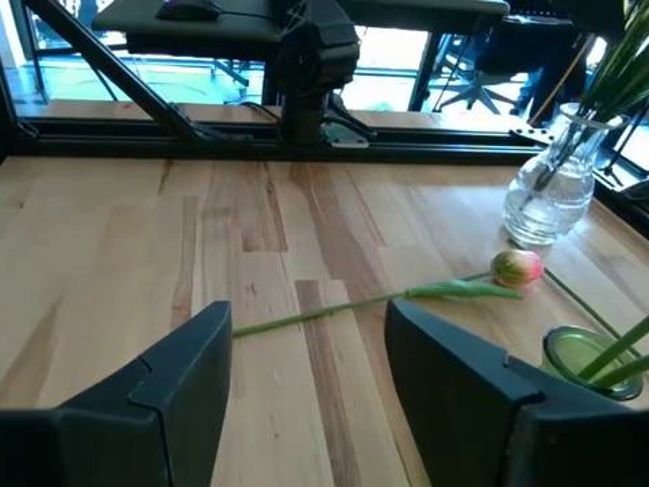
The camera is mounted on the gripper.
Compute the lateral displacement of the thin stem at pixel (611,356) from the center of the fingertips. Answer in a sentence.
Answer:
The lateral move that lines the hand up with the thin stem at pixel (611,356) is 12.4 cm to the right.
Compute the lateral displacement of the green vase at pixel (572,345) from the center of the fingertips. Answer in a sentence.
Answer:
The lateral move that lines the hand up with the green vase at pixel (572,345) is 11.4 cm to the right.
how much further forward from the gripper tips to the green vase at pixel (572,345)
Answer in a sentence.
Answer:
Depth-wise, along the approach, the green vase at pixel (572,345) lies in front of the fingers by 6.1 cm.
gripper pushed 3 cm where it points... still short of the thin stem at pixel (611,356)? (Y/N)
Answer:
Y.
